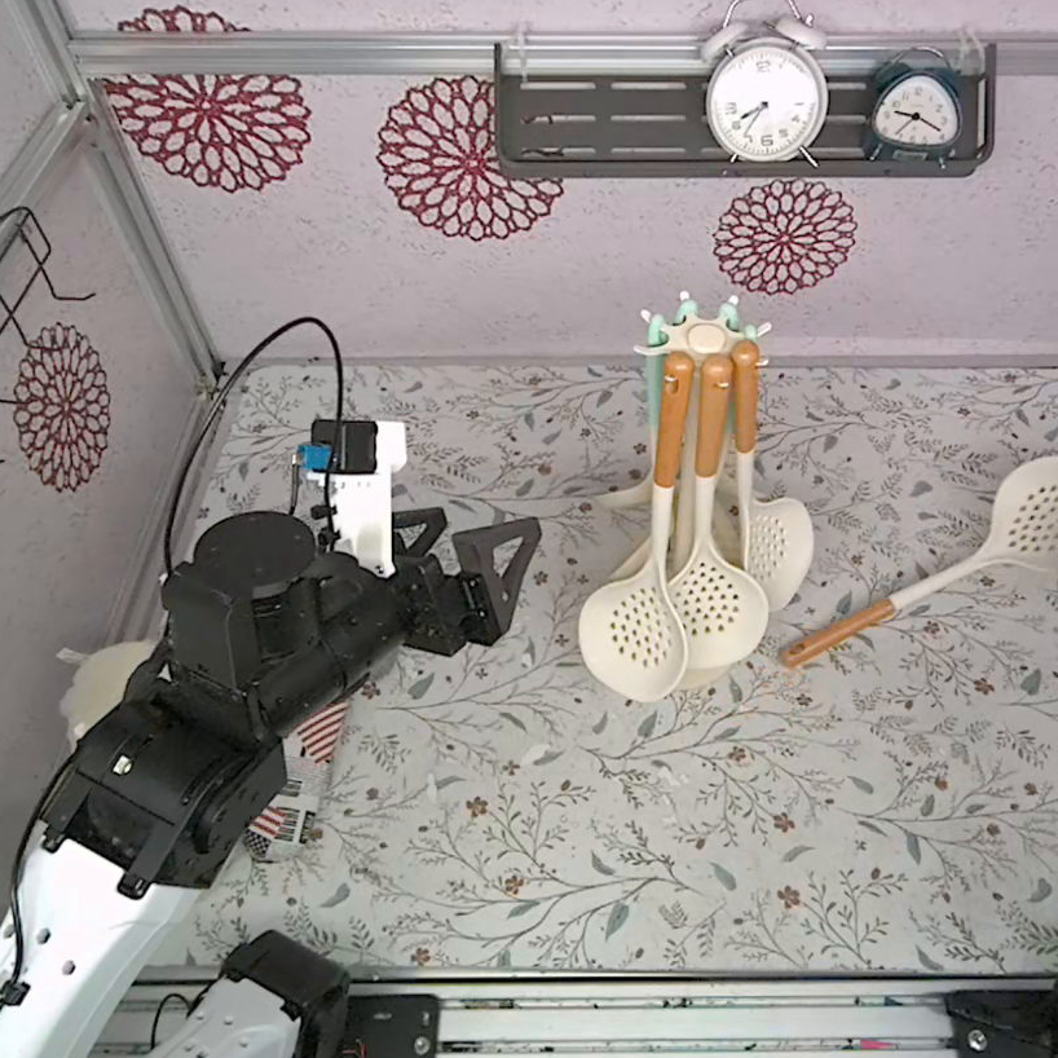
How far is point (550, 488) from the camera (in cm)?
111.4
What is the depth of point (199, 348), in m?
1.231
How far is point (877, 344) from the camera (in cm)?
127.5
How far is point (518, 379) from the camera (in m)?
1.228
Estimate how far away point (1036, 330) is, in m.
1.260
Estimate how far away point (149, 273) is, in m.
1.125
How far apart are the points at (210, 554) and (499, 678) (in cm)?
53.4
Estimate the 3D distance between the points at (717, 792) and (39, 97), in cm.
92.9
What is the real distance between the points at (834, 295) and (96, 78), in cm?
85.3
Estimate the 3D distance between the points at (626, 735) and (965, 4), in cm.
77.7
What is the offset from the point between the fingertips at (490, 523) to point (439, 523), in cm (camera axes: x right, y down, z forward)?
-3.9, 0.1, 2.0
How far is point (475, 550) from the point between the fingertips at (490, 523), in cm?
9.8
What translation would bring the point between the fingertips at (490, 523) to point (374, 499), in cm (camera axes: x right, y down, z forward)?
-5.5, -2.0, -9.3
